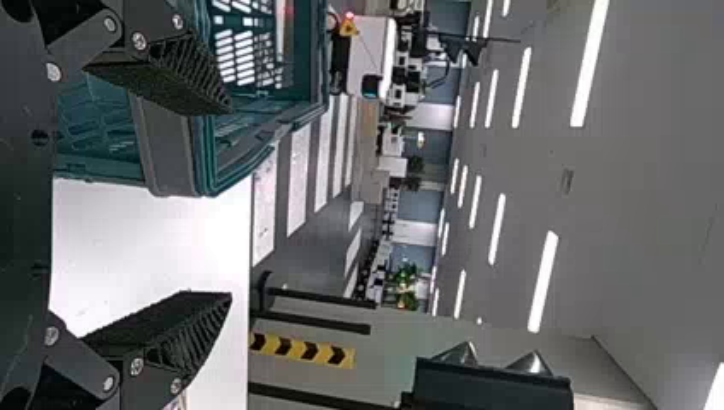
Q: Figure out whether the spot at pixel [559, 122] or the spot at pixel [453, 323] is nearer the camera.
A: The spot at pixel [453, 323].
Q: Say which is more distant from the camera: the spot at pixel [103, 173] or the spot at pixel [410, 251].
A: The spot at pixel [410, 251].
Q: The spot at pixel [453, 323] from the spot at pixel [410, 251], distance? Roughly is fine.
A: About 33 feet.
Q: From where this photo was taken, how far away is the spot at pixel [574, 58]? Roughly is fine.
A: About 14 feet.
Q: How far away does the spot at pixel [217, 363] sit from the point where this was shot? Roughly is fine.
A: About 2 feet.
